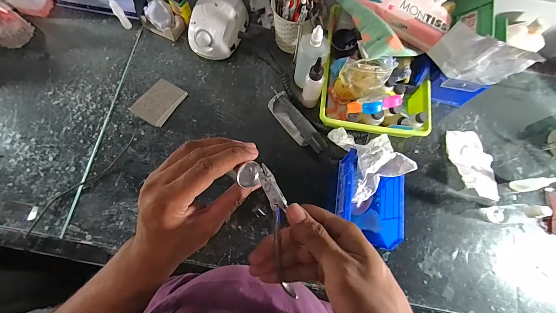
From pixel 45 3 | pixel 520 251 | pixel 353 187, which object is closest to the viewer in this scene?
pixel 353 187

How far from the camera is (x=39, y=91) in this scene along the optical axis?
0.60 meters

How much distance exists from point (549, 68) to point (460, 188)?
0.44 m

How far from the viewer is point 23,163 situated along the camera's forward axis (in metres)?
0.56

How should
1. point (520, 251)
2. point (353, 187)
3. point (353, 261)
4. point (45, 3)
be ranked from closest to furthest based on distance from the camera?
1. point (353, 261)
2. point (353, 187)
3. point (520, 251)
4. point (45, 3)

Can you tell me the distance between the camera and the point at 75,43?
2.096 feet

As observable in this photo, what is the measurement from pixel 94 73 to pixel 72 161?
0.677ft

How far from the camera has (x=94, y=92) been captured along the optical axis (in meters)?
0.60

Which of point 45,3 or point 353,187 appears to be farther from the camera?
point 45,3

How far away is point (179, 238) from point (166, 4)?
1.968ft

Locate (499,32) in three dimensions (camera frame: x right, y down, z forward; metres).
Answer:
(0.459, -0.256, 0.556)

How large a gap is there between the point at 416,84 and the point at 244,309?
0.54m

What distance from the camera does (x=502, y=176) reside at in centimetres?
57.7

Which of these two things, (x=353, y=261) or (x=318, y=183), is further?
(x=318, y=183)

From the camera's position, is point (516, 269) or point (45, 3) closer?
point (516, 269)

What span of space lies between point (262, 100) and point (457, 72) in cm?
39.3

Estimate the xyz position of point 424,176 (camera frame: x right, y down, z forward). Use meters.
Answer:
(0.314, 0.043, 0.575)

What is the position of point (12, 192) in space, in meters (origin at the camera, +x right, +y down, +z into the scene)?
(-0.536, 0.072, 0.541)

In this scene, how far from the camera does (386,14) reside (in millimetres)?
487

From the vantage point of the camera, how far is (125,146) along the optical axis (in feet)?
1.88

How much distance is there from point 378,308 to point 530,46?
691 mm

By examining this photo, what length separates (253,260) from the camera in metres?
0.25

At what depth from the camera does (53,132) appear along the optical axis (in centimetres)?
57.8
